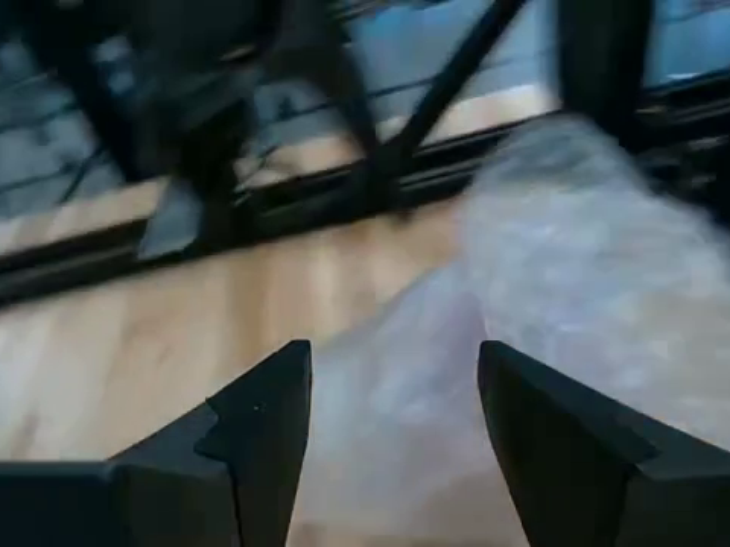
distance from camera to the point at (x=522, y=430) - 85 mm
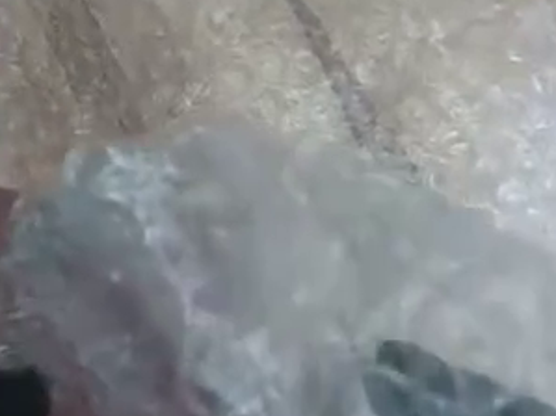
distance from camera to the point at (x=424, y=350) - 174 mm
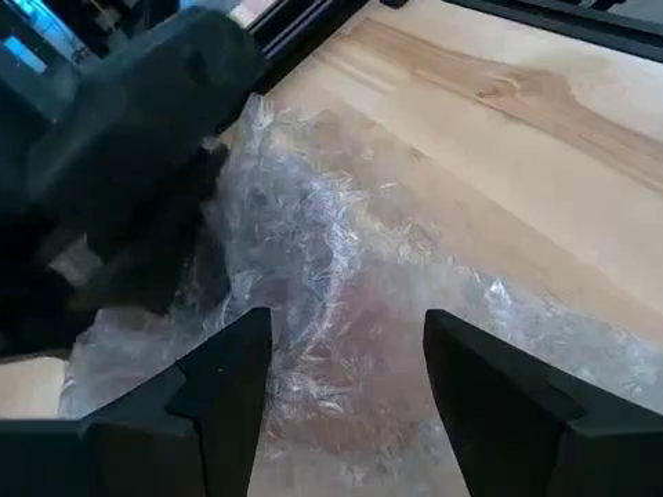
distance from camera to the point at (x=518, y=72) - 268 mm
